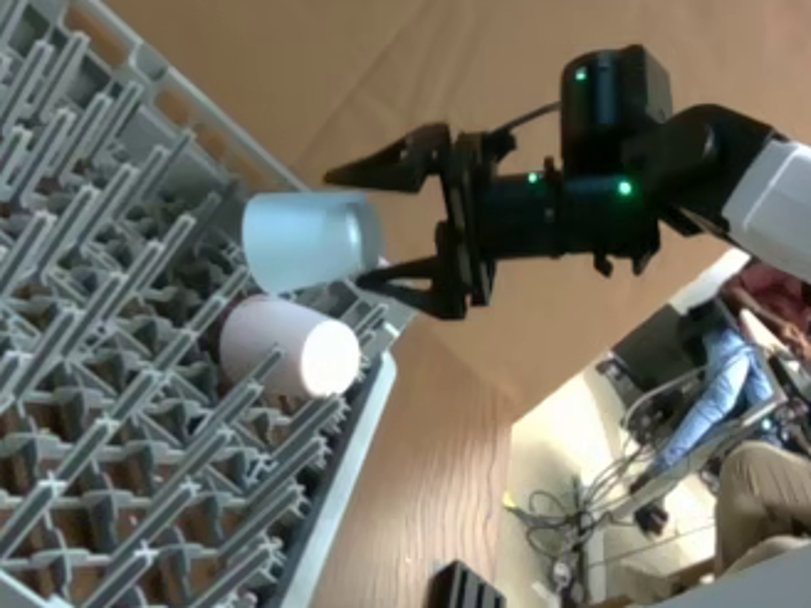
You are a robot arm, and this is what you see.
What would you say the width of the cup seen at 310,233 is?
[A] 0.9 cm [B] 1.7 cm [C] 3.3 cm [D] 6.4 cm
D

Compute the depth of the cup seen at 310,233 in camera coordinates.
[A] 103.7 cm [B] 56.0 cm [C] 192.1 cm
B

